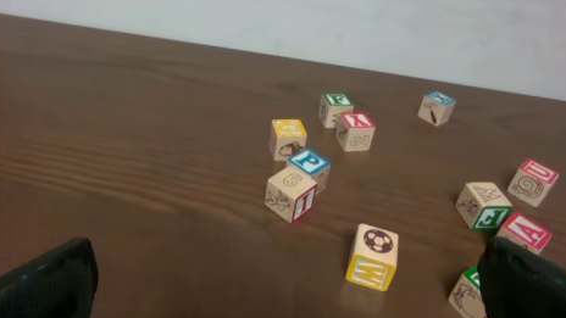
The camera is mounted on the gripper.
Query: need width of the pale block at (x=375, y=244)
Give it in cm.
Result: The pale block at (x=375, y=244): about 3.1cm.
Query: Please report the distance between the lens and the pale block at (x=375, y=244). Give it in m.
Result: The camera is 0.279m from the pale block at (x=375, y=244).
